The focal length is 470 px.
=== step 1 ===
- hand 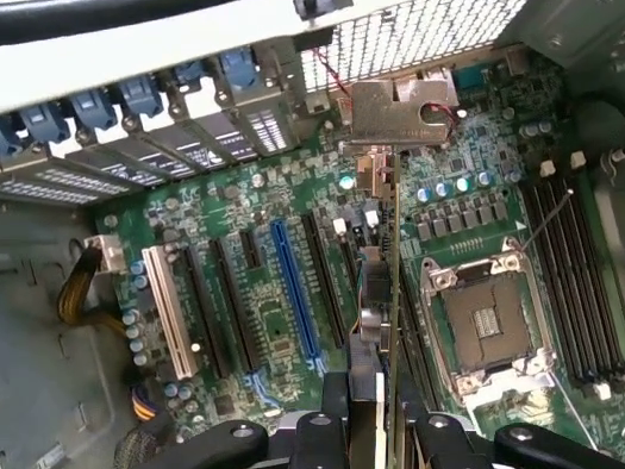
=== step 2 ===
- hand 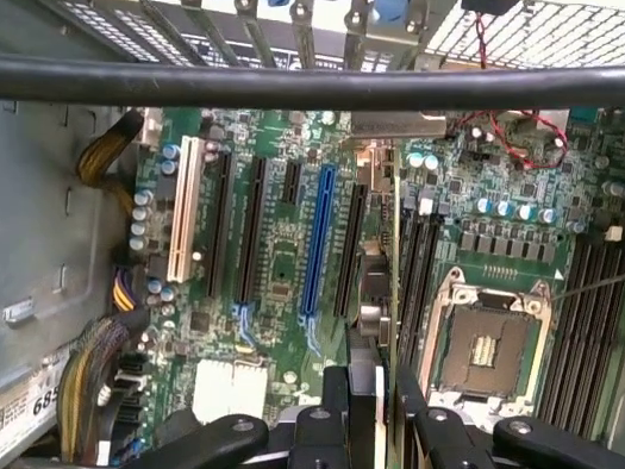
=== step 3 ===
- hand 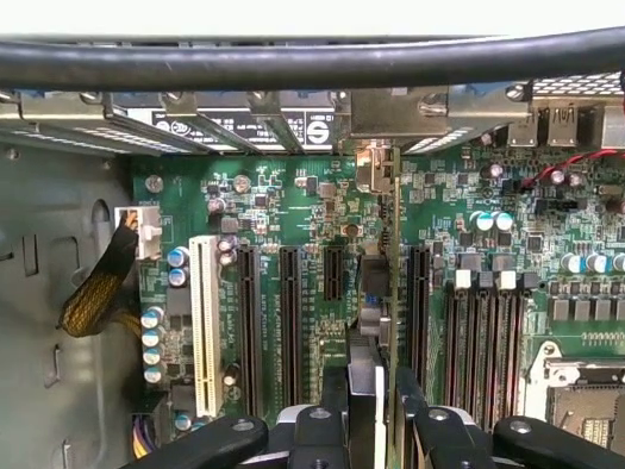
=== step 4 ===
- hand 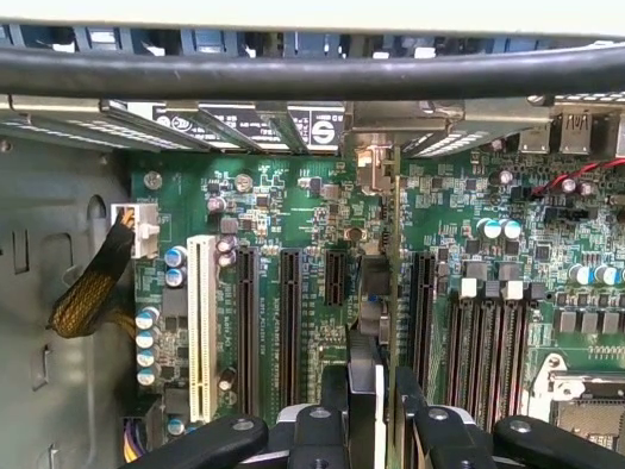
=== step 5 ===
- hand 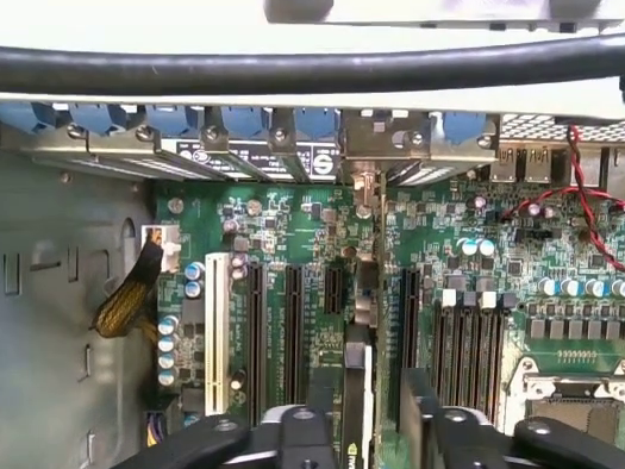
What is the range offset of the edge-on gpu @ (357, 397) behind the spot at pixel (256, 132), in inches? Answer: 1.7 inches farther.
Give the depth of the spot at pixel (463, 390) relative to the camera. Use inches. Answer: Around 9.8 inches.
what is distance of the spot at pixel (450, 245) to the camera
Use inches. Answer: Maybe 9.8 inches.
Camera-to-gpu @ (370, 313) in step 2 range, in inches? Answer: The camera is 6.0 inches from the gpu @ (370, 313) in step 2.
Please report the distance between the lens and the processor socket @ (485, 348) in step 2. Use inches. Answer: 11.4 inches, roughly.
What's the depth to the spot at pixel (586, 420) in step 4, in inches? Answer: I'd estimate 8.6 inches.
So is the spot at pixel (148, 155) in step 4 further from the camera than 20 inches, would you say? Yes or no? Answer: No.
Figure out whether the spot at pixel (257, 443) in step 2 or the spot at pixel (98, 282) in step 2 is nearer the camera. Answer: That would be the spot at pixel (257, 443) in step 2.
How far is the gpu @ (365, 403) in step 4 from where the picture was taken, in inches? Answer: About 5.0 inches.
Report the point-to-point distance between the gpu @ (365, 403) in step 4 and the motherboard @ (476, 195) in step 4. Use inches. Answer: Straight line: 5.0 inches.
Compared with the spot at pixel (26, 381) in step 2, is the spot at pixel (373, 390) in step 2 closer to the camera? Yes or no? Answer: Yes.
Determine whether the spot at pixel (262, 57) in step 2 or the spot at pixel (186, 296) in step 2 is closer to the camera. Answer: It's the spot at pixel (262, 57) in step 2.
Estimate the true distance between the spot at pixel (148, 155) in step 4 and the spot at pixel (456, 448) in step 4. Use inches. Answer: About 7.3 inches, straight-line.
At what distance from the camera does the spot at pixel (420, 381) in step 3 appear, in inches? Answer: I'd estimate 8.8 inches.
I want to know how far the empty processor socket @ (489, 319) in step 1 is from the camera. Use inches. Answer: Around 11.8 inches.
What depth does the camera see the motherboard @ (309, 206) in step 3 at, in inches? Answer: Maybe 8.9 inches.
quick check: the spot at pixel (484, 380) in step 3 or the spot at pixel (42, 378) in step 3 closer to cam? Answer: The spot at pixel (42, 378) in step 3, by the look of it.
